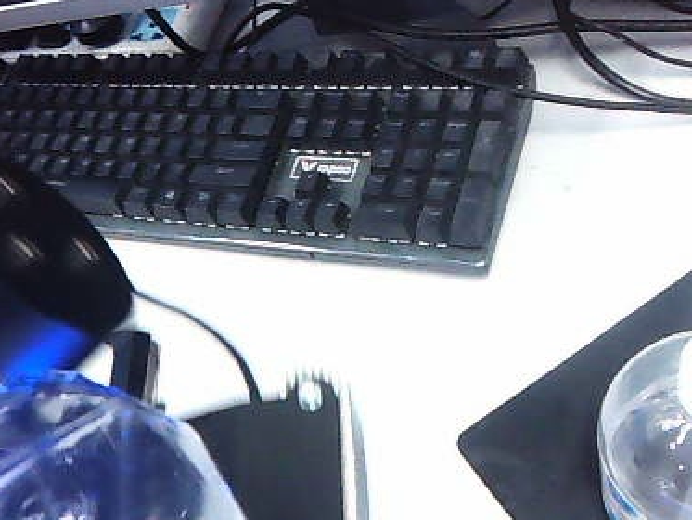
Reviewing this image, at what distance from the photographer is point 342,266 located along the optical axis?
515mm

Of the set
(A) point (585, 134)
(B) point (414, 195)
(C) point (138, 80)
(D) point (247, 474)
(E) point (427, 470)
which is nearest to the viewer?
(D) point (247, 474)

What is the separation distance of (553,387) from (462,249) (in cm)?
8.6

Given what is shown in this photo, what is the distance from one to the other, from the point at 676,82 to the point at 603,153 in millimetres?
66

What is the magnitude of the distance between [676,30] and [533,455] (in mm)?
299

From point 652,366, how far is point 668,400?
0.88 inches

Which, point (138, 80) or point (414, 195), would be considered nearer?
point (414, 195)

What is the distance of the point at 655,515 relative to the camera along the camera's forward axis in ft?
1.058

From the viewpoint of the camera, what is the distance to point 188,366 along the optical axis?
0.504 meters

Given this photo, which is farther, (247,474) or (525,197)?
(525,197)

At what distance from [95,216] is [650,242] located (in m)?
0.349

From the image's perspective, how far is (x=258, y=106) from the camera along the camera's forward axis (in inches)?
21.48

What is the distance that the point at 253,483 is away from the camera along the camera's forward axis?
0.771 ft

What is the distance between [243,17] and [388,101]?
175 millimetres

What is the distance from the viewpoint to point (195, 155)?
1.784 ft

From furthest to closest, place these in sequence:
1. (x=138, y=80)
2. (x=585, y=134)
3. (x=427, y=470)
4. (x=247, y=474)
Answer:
(x=138, y=80), (x=585, y=134), (x=427, y=470), (x=247, y=474)

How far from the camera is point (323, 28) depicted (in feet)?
1.942

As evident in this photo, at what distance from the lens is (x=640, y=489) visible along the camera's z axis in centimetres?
32.7

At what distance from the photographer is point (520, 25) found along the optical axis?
59.5 cm

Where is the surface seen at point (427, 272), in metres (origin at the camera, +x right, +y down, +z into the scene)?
(0.048, 0.007, 0.497)

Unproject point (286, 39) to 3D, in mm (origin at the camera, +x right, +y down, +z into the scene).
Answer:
(-43, -159, 624)

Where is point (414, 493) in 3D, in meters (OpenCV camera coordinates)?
(0.035, 0.118, 0.422)

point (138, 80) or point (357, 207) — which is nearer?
point (357, 207)
